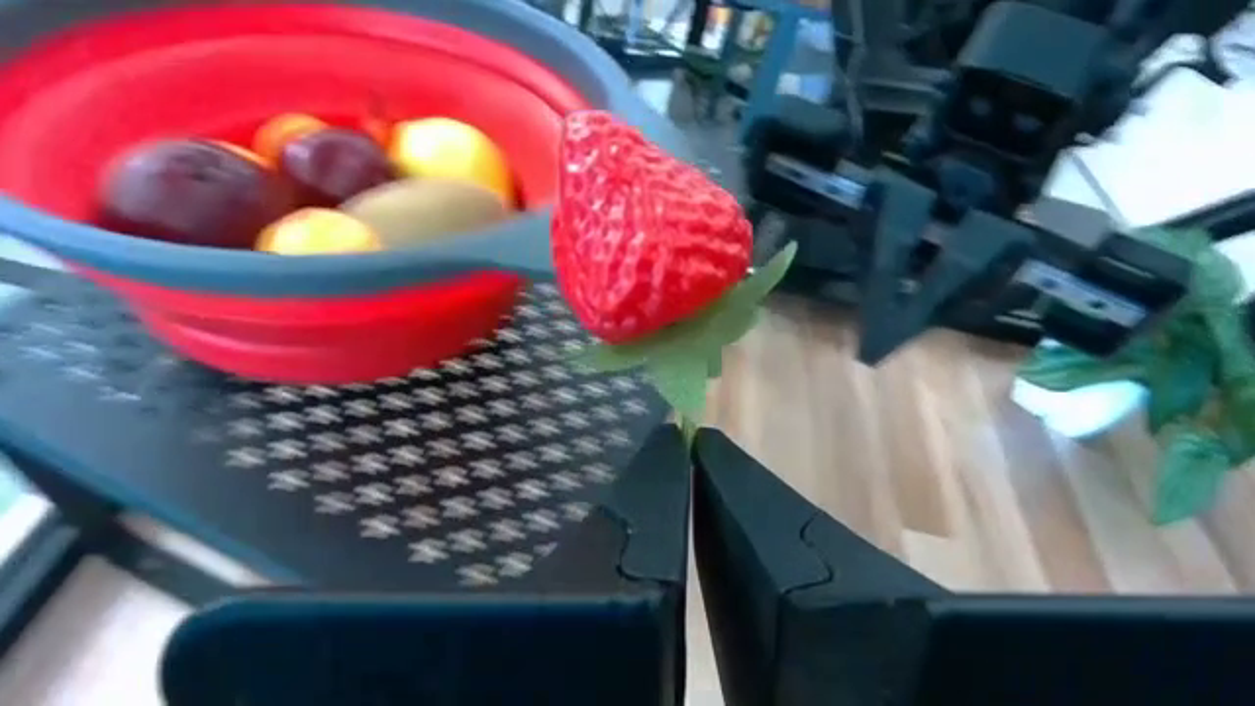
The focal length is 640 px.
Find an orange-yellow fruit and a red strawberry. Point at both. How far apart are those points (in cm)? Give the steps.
Orange-yellow fruit: at (316, 232), depth ≈ 16.1 cm
Red strawberry: at (652, 228), depth ≈ 9.4 cm
Offset across the image ≈ 8.5 cm
Depth offset = 16.1 − 9.4 = 6.7 cm
Total distance = √(offset across the image² + depth offset²) = √(8.5² + 6.7²) = 10.8 cm
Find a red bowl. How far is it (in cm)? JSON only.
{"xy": [185, 71], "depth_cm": 22.7}
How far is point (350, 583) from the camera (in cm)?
16.7
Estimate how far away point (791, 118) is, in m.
0.290
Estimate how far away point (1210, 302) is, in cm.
37.2
